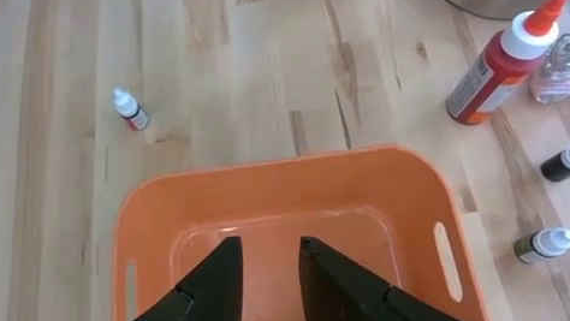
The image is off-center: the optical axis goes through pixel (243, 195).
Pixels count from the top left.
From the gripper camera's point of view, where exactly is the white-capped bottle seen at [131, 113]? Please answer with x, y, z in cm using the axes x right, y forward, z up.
(-9.3, 33.3, 6.7)
